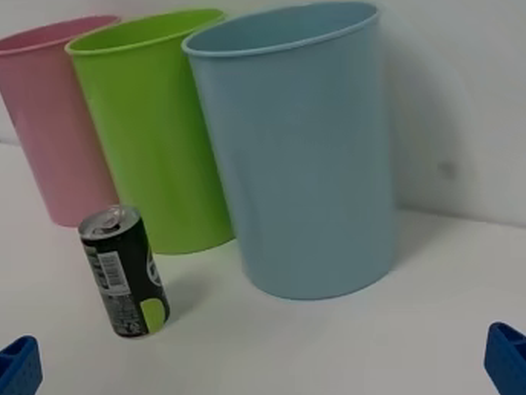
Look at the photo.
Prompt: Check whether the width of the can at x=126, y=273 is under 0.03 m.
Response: no

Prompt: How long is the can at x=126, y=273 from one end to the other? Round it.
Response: 11 cm

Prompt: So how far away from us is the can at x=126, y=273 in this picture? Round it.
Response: 49 cm

